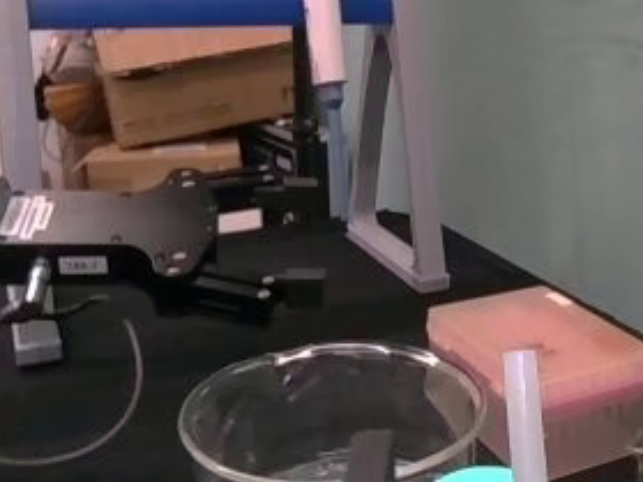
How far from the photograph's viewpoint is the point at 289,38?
6.263ft

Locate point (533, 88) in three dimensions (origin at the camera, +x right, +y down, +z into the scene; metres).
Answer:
(0.283, -0.204, 1.182)

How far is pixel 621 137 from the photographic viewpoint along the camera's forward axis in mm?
1016

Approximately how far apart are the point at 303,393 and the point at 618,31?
0.796 metres

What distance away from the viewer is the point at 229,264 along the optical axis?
0.794 metres

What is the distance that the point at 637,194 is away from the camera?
1006mm

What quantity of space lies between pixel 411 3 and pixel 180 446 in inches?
14.79

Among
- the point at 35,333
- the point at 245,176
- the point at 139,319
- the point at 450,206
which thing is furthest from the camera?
the point at 450,206

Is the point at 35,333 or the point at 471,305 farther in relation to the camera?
the point at 35,333

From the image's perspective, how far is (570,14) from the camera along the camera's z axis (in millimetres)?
1073

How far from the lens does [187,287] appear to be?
0.430m

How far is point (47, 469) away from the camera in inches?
19.79

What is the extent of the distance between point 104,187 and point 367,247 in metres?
1.164

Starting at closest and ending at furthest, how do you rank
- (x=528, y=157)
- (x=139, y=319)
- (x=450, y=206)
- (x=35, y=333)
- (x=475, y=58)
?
1. (x=35, y=333)
2. (x=139, y=319)
3. (x=528, y=157)
4. (x=475, y=58)
5. (x=450, y=206)

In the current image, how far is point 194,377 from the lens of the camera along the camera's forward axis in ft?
1.941

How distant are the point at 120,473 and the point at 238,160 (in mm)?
1394

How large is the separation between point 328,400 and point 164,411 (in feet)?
0.784

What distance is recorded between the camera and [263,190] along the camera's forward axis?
495mm

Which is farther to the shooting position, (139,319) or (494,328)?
(139,319)

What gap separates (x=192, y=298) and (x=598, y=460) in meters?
0.217

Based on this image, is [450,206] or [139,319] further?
[450,206]

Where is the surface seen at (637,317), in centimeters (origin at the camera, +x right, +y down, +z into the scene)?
(37.2, 9.2, 104.4)

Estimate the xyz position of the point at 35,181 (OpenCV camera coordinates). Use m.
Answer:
(-0.177, -0.040, 0.611)
